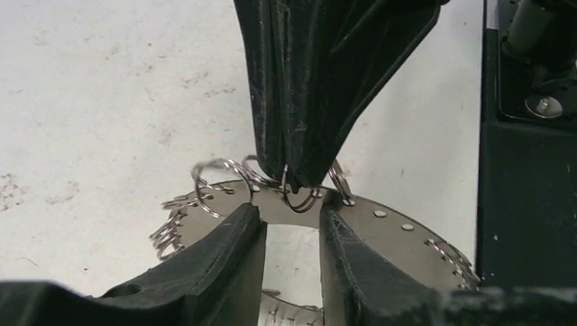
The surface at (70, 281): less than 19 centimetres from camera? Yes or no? no
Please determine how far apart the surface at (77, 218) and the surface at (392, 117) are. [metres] approx. 0.262 metres
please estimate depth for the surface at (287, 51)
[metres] approx. 0.114 metres
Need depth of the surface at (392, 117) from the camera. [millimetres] approx. 360 millimetres
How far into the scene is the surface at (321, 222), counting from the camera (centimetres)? approx. 13.1 centimetres
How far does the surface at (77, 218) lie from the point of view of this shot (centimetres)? approx. 31.1 centimetres
